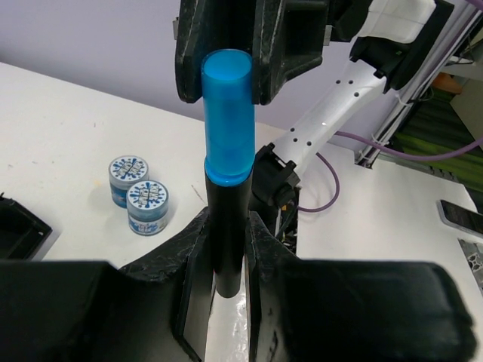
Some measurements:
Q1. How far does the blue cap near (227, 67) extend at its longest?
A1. 40 millimeters

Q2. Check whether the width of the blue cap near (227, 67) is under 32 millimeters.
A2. yep

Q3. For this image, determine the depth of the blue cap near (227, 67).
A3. 77 millimeters

